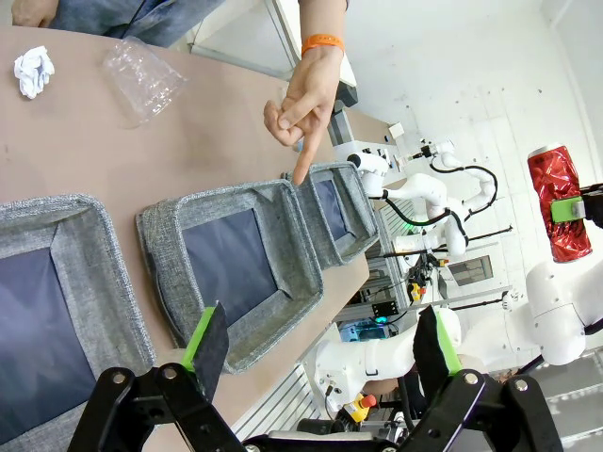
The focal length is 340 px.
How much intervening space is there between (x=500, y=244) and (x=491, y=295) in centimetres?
55.6

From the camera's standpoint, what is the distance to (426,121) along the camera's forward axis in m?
3.275

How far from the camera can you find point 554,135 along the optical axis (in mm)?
2731

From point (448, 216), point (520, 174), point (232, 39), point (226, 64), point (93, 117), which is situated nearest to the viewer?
point (93, 117)

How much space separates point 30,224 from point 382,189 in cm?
139.3

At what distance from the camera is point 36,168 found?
0.282m

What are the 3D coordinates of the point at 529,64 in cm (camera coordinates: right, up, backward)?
(225.1, 168.5, -265.2)

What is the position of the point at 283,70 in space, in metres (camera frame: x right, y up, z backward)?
(-0.099, 0.672, -1.324)

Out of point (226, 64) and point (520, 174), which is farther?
point (520, 174)

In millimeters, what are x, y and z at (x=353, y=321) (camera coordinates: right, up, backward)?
(333, -642, -2347)

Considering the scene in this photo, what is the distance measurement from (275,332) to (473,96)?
3405mm

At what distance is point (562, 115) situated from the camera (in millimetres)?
2641

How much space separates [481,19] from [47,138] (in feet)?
12.492

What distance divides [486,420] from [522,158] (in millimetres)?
3653

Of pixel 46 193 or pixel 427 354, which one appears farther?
pixel 46 193

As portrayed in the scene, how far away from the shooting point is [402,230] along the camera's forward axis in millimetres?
2123

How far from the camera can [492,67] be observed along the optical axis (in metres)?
2.831

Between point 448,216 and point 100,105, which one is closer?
point 100,105

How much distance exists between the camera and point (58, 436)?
0.726 feet

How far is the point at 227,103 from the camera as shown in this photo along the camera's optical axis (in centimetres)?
60.7

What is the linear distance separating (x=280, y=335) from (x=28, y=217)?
1.191ft

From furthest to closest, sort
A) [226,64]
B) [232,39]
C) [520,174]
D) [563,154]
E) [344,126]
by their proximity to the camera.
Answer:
[520,174] > [344,126] > [232,39] > [226,64] > [563,154]

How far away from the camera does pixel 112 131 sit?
38.2 cm
